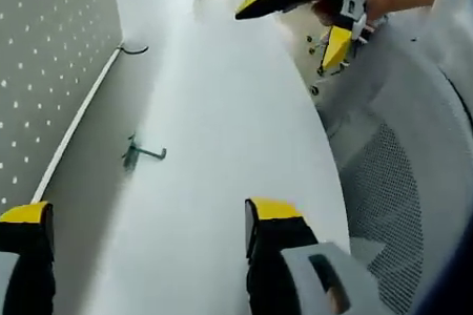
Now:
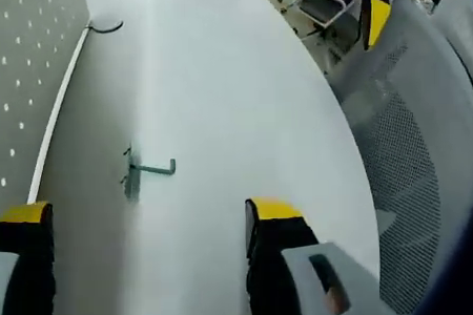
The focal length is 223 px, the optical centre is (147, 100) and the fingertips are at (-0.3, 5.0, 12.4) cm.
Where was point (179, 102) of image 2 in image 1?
[180, 108]
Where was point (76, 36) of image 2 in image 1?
[107, 55]
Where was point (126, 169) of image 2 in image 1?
[127, 149]
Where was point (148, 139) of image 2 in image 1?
[152, 128]
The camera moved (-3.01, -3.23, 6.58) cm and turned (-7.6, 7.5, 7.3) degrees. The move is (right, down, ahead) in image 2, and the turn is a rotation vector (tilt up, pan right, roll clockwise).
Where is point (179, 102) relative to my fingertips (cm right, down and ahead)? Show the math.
Match in image 1: (180, 108)
Lens distortion: small
Corrected for the turn = (180, 108) rotated by (7.6, -7.5, -7.3) degrees = (150, 76)
Disparity in x = 150 − 179 = -29 px
Pixels from centre = 150 − 147 = 3 px
Depth = (focal length × move right − pixels from centre × move ahead) ÷ disparity = (223 × (-3.01) − 3 × 6.58) ÷ (-29) = (-671.23 − 19.74) ÷ (-29) = -690.97 ÷ (-29) = 23.8 cm
Right of the camera = (x − centre x) × depth ÷ focal length = (179 − 147) × 23.8 ÷ 223 = 3.4 cm
Down from the camera = (y − centre y) × depth ÷ focal length = (102 − 100) × 23.8 ÷ 223 = 0.2 cm
Offset = (right, down, depth) − fingertips = (3.4, 0.2, 23.8) − (-0.3, 5.0, 12.4) = (3.7, -4.8, 11.4) cm
Is that point where the fingertips would close? no
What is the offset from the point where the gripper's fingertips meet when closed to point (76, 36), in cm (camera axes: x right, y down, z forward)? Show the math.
Match in image 1: (107, 55)
Lens distortion: too large to triangulate
Estimated depth ≈ 29.5 cm
Right of the camera ≈ -10.1 cm
Down from the camera ≈ -9.1 cm
Offset = (right, down, depth) − fingertips = (-10.1, -9.1, 29.5) − (-0.3, 5.0, 12.4) = (-9.8, -14.1, 17.1) cm
Is that point where the fingertips would close? no
